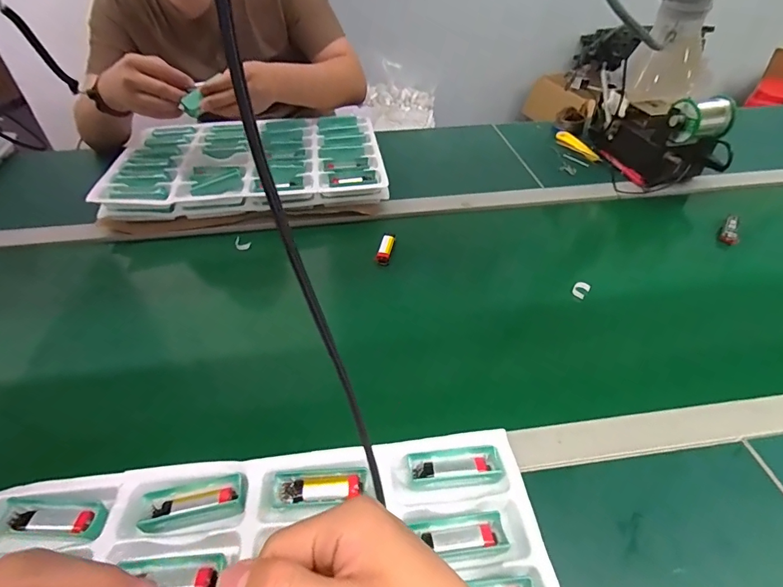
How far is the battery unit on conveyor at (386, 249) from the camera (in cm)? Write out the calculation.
Opposite edges: (390, 234), (380, 265)
True size ≈ 4.9 cm
Apparent size = sqrt((390 - 380)^2 + (265 - 234)^2) = 33 px
Focal length ≈ 420 px
Distance = focal length * true size / apparent size = 420 * 4.9 / 33 = 62.4 cm
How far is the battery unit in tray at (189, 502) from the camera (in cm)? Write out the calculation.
Opposite edges: (152, 510), (236, 491)
True size ≈ 7.3 cm
Apparent size = sqrt((236 - 152)^2 + (510 - 491)^2) = 86 px
Distance = focal length * true size / apparent size = 420 * 7.3 / 86 = 35.7 cm
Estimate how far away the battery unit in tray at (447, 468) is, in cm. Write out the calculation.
Opposite edges: (412, 472), (489, 463)
True size ≈ 7.0 cm
Apparent size = sqrt((489 - 412)^2 + (472 - 463)^2) = 78 px
Distance = focal length * true size / apparent size = 420 * 7.0 / 78 = 37.7 cm
